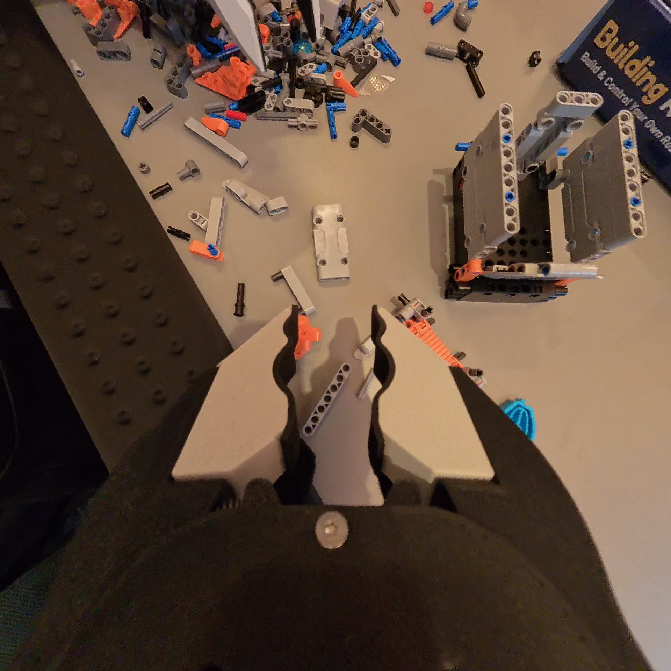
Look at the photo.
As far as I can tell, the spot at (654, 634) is 7.2 inches from the camera.
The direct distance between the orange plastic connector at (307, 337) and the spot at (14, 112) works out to 10.1 inches.
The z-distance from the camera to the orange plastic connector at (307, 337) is 7.4 inches.
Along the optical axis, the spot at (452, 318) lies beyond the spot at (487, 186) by 2.0 inches.
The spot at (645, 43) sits 7.4 inches from the camera.
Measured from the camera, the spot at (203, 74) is 8.6 inches away.
